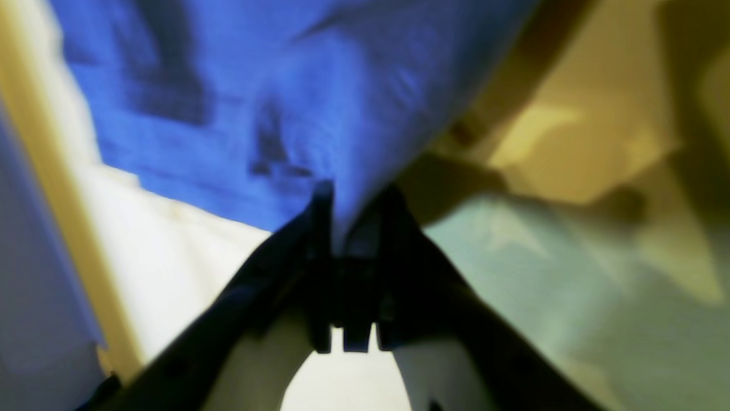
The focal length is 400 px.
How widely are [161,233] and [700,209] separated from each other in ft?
0.900

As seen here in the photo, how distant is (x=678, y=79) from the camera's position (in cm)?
8.6

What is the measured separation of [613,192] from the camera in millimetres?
101

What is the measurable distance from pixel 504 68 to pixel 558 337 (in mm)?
82

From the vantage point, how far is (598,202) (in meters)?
0.104

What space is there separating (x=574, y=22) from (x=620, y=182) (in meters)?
0.040

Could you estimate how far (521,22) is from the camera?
0.095 m

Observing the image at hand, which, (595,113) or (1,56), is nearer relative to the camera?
(595,113)

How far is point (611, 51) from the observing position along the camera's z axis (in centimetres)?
9.2

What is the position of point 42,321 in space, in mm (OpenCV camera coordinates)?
(-376, 135, 437)

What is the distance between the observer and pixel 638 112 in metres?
0.092

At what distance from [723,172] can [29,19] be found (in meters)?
0.386

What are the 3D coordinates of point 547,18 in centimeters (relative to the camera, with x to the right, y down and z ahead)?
(4.3, -4.4, 9.6)

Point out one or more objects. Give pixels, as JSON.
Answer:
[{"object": "blue fabric", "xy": [257, 62]}]

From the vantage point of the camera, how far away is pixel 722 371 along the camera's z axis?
3.92 inches

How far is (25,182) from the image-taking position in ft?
1.311

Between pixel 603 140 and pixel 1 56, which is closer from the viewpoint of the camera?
pixel 603 140

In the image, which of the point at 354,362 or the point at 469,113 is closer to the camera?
the point at 469,113
